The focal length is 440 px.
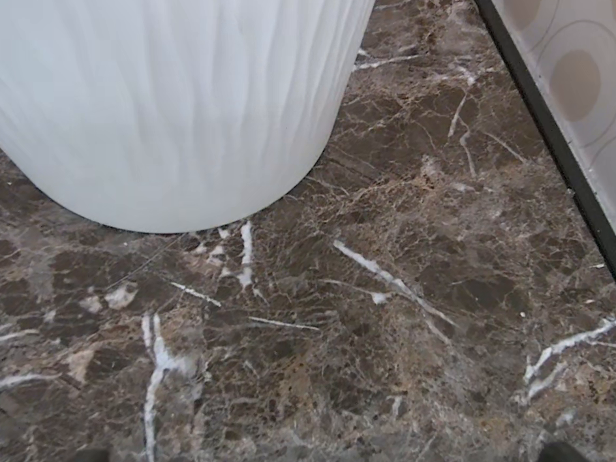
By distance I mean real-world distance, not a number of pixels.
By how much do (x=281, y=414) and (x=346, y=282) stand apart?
0.252ft

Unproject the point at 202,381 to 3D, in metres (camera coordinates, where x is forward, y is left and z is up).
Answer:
(0.229, 0.053, -0.072)

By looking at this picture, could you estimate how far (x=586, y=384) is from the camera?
0.817ft

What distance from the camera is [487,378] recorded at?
0.24 metres

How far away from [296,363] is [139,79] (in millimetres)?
154

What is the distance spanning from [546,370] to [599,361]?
0.04 metres

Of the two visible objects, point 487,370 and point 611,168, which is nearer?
point 487,370

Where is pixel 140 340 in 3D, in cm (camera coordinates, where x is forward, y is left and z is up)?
(23.4, 8.7, -5.3)

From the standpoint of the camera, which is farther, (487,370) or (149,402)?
(487,370)

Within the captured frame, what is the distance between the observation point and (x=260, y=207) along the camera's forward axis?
26.7cm

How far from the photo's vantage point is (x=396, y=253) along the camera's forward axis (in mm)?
271

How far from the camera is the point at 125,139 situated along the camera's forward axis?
0.576 feet

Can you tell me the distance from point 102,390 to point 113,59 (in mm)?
156

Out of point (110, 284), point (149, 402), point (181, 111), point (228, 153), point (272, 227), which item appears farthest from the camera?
point (272, 227)

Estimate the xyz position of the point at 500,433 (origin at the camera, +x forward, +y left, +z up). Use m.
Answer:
(0.233, -0.104, -0.101)

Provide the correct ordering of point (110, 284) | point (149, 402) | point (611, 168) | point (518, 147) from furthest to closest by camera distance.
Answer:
point (611, 168), point (518, 147), point (110, 284), point (149, 402)

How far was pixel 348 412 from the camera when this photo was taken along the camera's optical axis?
0.23m

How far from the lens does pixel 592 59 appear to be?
361 mm

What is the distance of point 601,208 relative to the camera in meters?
0.36

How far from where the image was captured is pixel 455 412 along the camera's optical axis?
0.23m

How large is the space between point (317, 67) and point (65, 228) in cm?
17.1

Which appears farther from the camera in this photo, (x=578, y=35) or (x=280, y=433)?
(x=578, y=35)

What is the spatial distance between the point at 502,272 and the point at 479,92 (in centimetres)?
14.2
